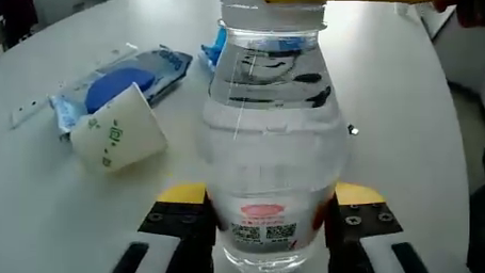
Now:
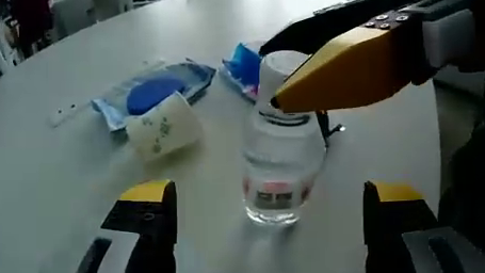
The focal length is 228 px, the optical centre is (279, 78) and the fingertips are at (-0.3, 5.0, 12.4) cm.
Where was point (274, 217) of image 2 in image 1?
[267, 262]
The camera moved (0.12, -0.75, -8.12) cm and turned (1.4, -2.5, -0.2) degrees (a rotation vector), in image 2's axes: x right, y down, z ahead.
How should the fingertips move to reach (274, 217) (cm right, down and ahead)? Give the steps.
Match in image 1: (267, 262)
Lens distortion: too large to triangulate
Estimated depth ≈ 16.6 cm
Right of the camera ≈ -0.4 cm
Down from the camera ≈ 11.6 cm
Offset = (right, down, depth) − fingertips = (-0.4, 11.6, 16.6) − (-0.3, 5.0, 12.4) = (-0.1, 6.6, 4.2) cm
Between the fingers? no
